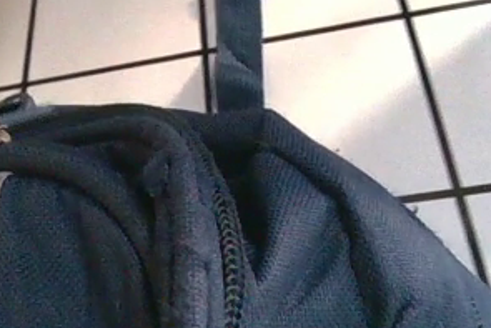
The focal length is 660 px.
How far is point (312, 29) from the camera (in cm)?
32.9
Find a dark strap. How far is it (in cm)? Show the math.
Pixel: (237, 27)
Edges: (217, 43), (262, 43)
Apparent size = 262 - 217 = 45 px
Actual size ≈ 2.3 cm
Depth = focal length * actual size / apparent size = 660 * 2.3 / 45 = 33.7 cm
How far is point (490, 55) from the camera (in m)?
0.30
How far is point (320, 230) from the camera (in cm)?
13.1
